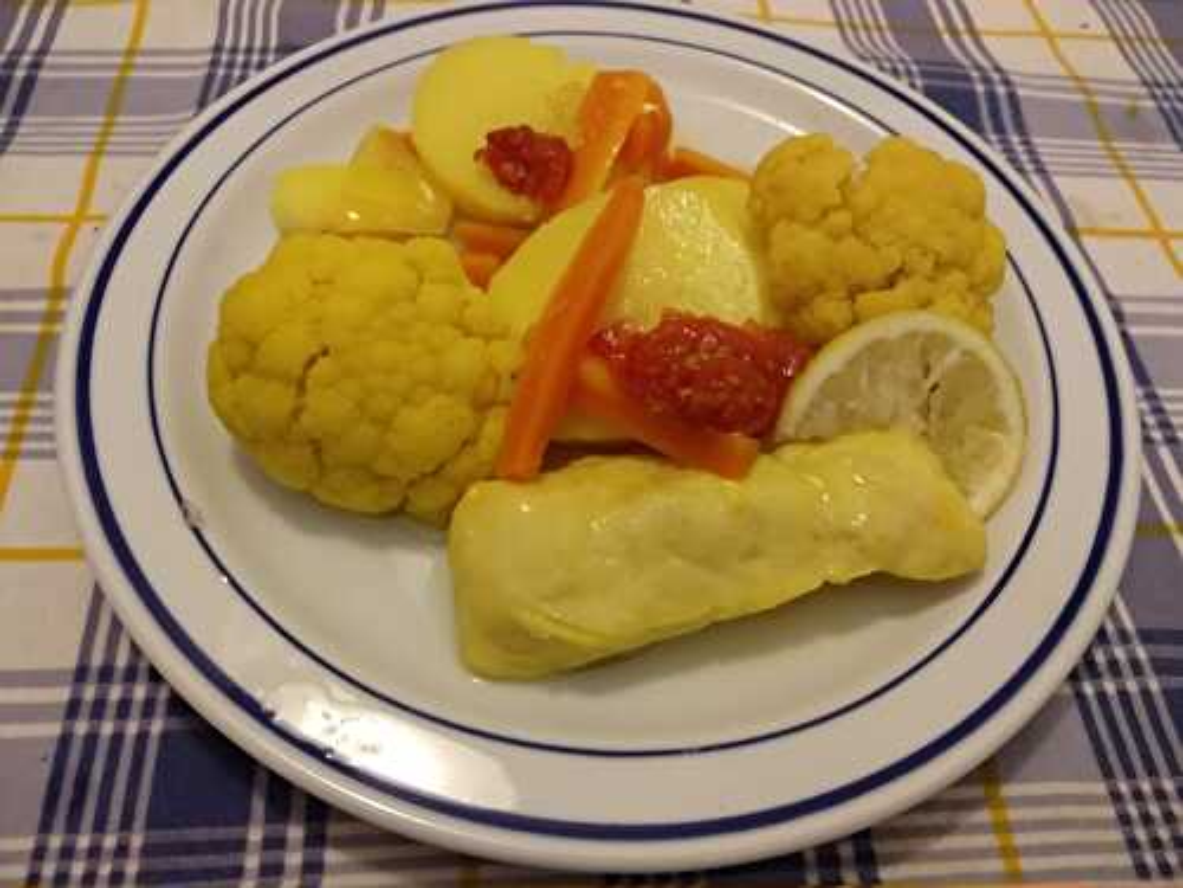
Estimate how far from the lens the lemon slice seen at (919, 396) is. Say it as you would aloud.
sixteen inches
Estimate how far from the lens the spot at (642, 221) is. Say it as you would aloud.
seventeen inches
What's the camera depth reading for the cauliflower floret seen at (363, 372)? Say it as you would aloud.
sixteen inches
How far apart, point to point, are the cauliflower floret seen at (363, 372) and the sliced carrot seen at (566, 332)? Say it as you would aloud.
two inches
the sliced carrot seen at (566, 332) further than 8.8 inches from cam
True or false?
true
